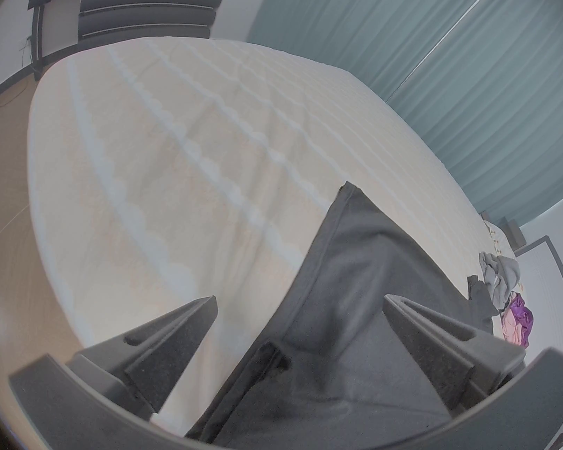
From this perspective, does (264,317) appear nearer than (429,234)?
Yes

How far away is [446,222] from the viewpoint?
367mm

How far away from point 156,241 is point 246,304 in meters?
0.08

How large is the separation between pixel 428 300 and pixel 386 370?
12.4 cm

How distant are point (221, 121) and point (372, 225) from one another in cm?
21.9

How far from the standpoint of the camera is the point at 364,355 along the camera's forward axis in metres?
0.13

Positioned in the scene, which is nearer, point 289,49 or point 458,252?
point 458,252

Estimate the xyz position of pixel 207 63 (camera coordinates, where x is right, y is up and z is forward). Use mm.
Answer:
(-144, 290, 247)

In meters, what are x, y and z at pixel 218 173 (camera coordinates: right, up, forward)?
(-0.058, 0.046, 0.160)

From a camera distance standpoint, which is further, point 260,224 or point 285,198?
point 285,198

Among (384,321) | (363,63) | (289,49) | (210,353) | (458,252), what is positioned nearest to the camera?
(210,353)

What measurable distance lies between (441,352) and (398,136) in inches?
28.11

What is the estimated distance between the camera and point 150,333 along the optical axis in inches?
2.17

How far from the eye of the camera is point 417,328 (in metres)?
0.06

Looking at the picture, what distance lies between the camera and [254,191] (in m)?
0.17

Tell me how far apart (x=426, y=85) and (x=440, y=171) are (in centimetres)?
83.8

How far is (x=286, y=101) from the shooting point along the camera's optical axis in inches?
11.06

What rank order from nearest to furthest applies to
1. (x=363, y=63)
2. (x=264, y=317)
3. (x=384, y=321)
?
(x=264, y=317), (x=384, y=321), (x=363, y=63)

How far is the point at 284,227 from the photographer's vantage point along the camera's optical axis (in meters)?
0.16

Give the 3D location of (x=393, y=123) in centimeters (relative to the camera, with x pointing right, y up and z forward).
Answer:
(48.1, 43.9, 62.9)

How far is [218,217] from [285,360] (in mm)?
115

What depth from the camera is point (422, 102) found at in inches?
36.91

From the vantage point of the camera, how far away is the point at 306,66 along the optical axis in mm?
504
